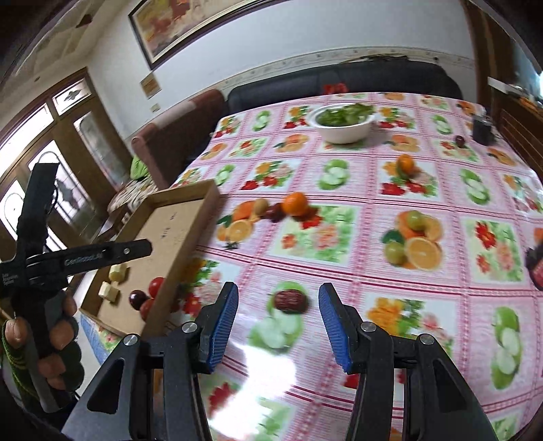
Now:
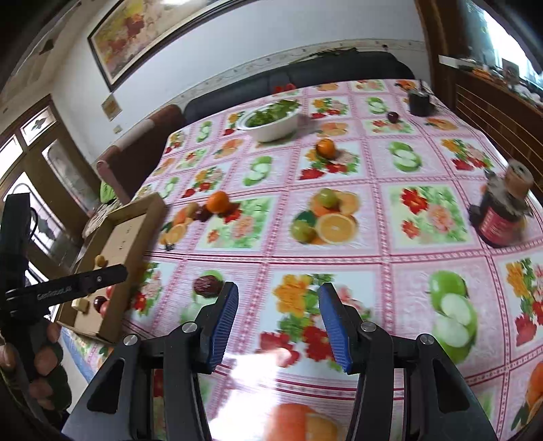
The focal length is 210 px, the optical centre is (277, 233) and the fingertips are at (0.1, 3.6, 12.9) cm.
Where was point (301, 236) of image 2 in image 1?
[394, 258]
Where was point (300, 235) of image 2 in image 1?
[394, 257]
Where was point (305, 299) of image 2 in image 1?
[399, 325]
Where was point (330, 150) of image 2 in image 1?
[410, 167]
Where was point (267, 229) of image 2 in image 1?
[355, 244]
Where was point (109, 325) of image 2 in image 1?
[151, 329]
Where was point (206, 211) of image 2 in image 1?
[279, 211]
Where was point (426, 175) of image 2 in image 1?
[493, 210]
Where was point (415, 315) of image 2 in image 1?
[483, 345]
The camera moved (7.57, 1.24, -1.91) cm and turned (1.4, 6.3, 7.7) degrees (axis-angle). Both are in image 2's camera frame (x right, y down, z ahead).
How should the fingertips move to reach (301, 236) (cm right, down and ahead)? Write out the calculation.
Same point in image 1: (394, 258)
Lens distortion: too large to triangulate
Depth: about 21.8 cm
Right of the camera = (x - centre x) * depth / focal length = (301 - 277) * 21.8 / 210 = 2.5 cm
Down from the camera = (y - centre y) * depth / focal length = (236 - 233) * 21.8 / 210 = 0.3 cm
From the fingertips = (right, down, depth) - fingertips = (2.5, 0.3, 21.8) - (0.1, 3.6, 12.9) = (2.4, -3.3, 8.9) cm
Between the fingers? no
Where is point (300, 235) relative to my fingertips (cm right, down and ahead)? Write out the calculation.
Same point in image 1: (394, 257)
Lens distortion: too large to triangulate
Depth: about 21.8 cm
Right of the camera = (x - centre x) * depth / focal length = (300 - 277) * 21.8 / 210 = 2.4 cm
Down from the camera = (y - centre y) * depth / focal length = (235 - 233) * 21.8 / 210 = 0.2 cm
From the fingertips = (right, down, depth) - fingertips = (2.4, 0.2, 21.8) - (0.1, 3.6, 12.9) = (2.3, -3.4, 8.9) cm
Between the fingers? no
